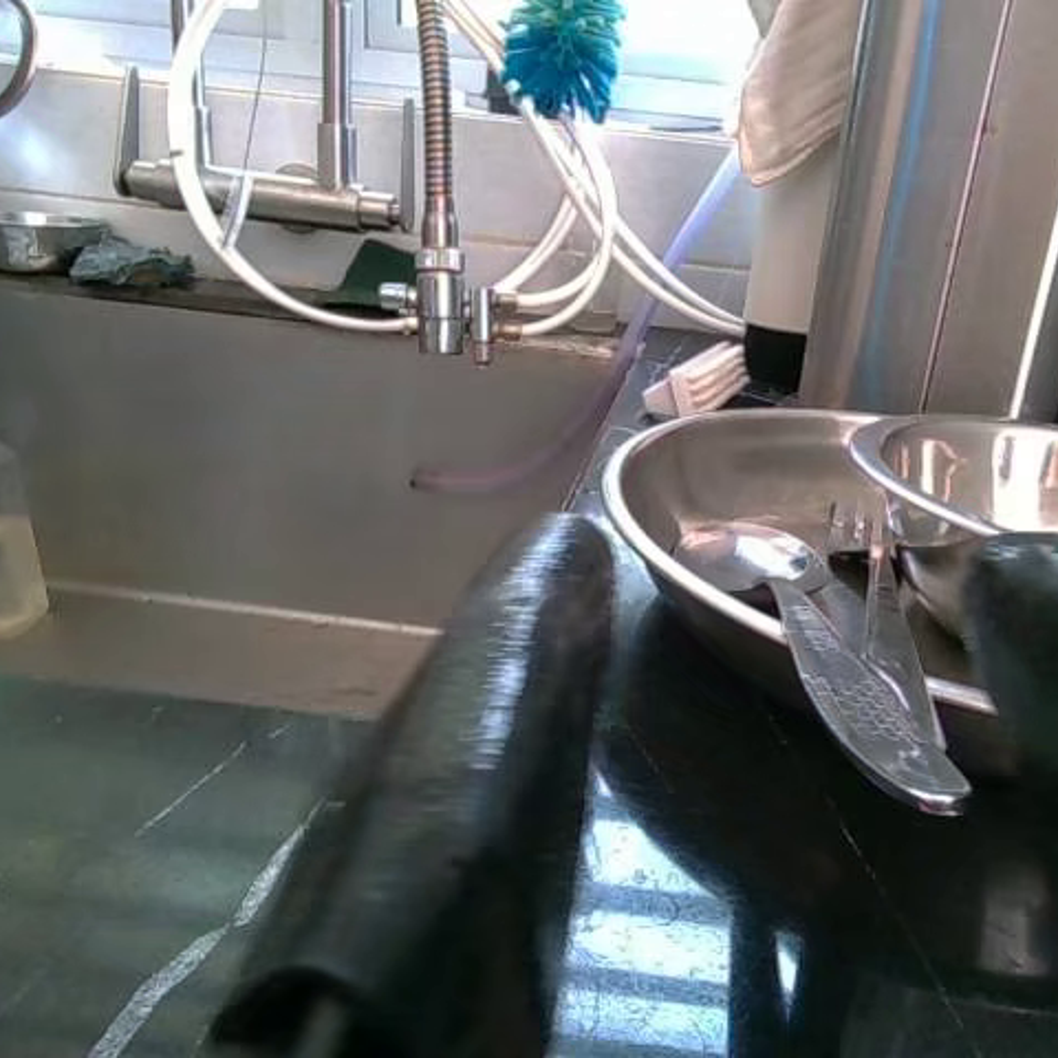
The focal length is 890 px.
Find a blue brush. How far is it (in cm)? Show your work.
Position in the image: (563, 42)
Opposite edges: (506, 56), (616, 61)
Size in the image = √((616 - 506)² + (61 - 56)²) = 110 px
Actual size ≈ 5.4 cm
Depth = focal length · actual size / size in the image = 890 · 5.4 / 110 = 43.7 cm
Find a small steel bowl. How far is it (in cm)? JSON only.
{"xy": [25, 241], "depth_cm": 57.8}
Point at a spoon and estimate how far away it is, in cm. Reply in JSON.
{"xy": [743, 560], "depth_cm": 22.9}
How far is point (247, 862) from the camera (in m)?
0.13
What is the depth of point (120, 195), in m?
0.62
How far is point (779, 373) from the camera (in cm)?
48.2
